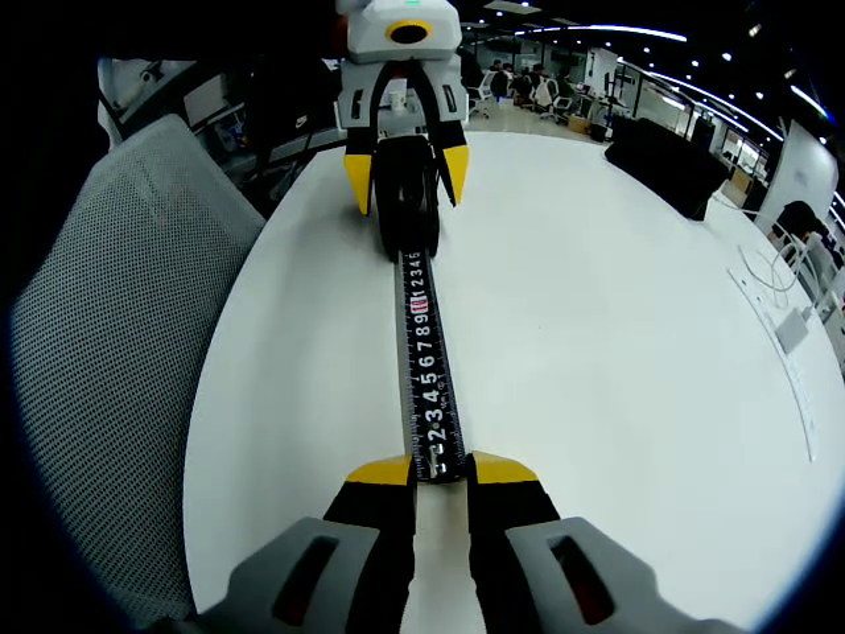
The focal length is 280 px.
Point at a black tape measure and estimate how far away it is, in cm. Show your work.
Location: (432, 408)
Edges: (405, 371), (448, 364)
Apparent size = √((448 - 405)² + (371 - 364)²) = 44 px
Real size ≈ 2.3 cm
Depth = focal length · real size / apparent size = 280 · 2.3 / 44 = 14.6 cm
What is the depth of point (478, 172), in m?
0.323
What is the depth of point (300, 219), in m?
0.272
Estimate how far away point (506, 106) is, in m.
3.824
